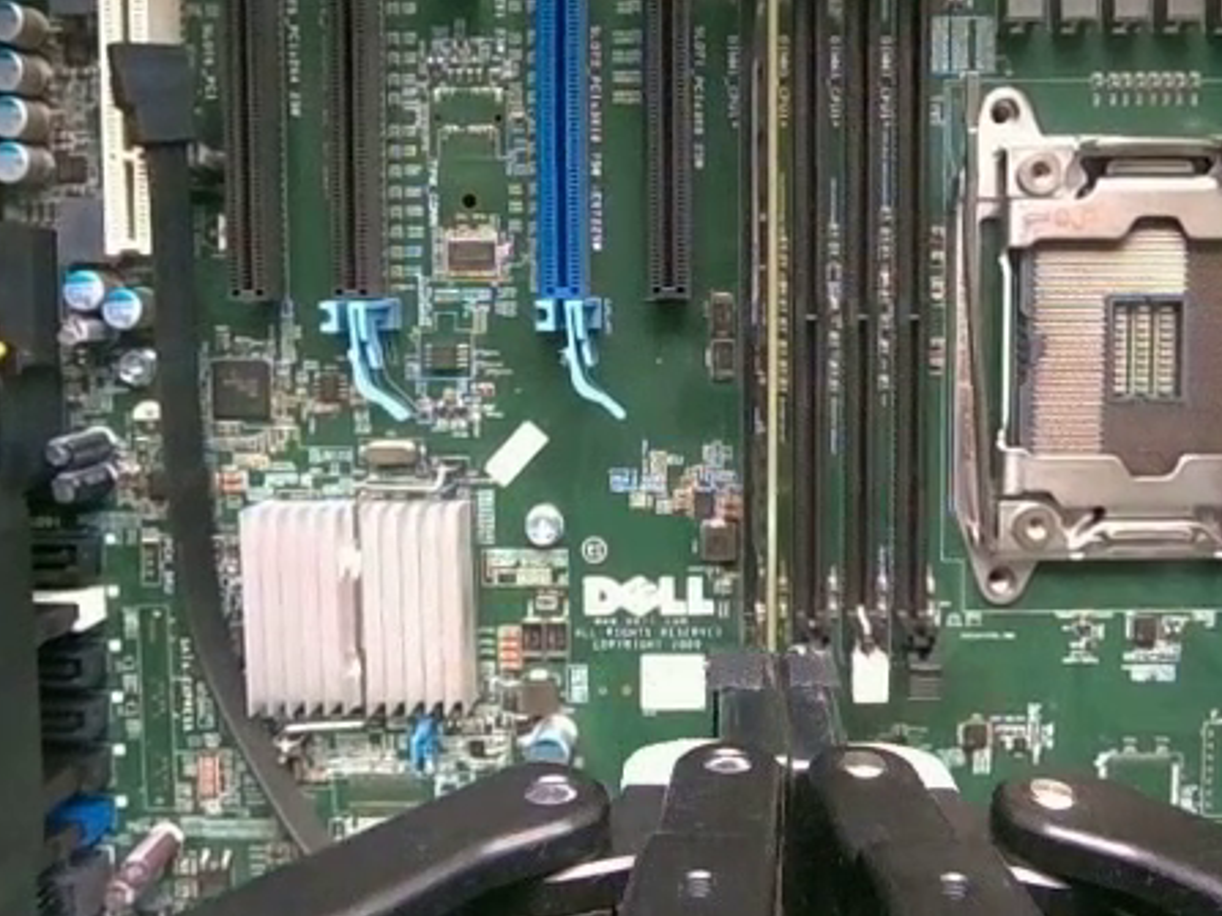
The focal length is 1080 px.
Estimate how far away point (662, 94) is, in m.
0.210
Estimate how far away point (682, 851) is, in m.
0.090
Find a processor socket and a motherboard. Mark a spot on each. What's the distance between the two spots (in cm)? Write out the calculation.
Processor socket: pixel (1141, 340), depth ~ 21.4 cm
Motherboard: pixel (788, 203), depth ~ 21.3 cm
Difference in the image plane ~ 7.5 cm
Depth difference = 21.4 - 21.3 = 0.1 cm
Distance = sqrt(difference in the image plane**2 + depth difference**2) = sqrt(7.5**2 + 0.1**2) = 7.5 cm
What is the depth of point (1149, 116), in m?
0.214
